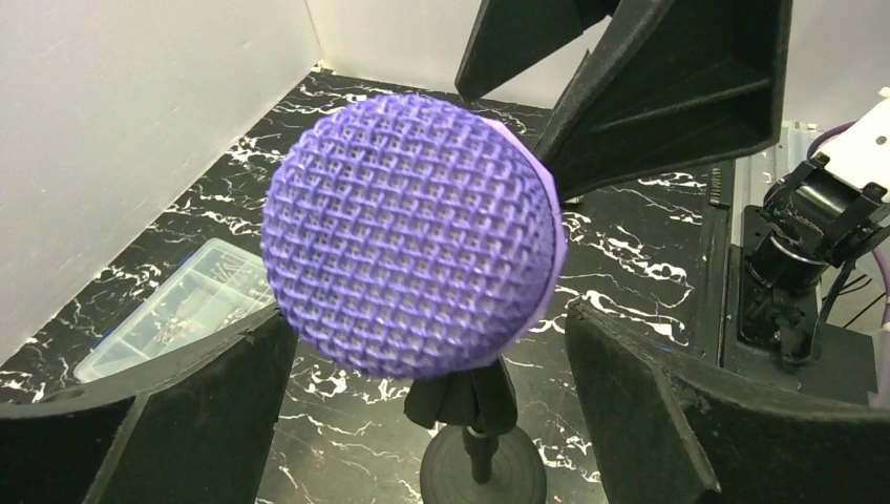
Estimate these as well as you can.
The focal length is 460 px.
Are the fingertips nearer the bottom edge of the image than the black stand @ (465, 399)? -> No.
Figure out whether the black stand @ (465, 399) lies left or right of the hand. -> Pretty sure it's right.
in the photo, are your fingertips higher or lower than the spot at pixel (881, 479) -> In the photo, the fingertips appear higher than the spot at pixel (881, 479).
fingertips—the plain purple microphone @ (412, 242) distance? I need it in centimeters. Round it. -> That's about 9 centimeters.
